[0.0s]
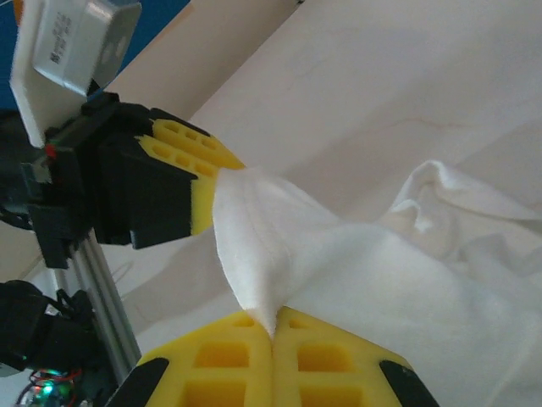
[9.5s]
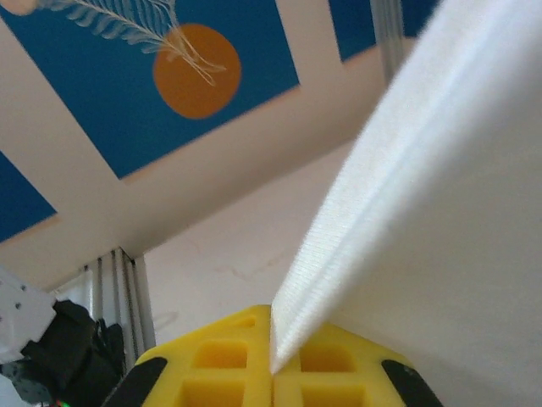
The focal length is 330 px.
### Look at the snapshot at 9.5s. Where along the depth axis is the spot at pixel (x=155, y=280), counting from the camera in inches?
The depth is 22 inches.

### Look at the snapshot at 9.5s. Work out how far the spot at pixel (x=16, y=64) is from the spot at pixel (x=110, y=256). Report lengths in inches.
It's about 14 inches.

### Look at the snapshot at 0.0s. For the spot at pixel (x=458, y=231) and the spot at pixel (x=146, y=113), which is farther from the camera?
The spot at pixel (x=458, y=231) is further away.

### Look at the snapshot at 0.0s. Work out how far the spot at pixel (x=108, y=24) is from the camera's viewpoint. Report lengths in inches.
Its depth is about 5 inches.

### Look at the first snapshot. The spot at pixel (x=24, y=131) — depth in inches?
Roughly 7 inches from the viewpoint.

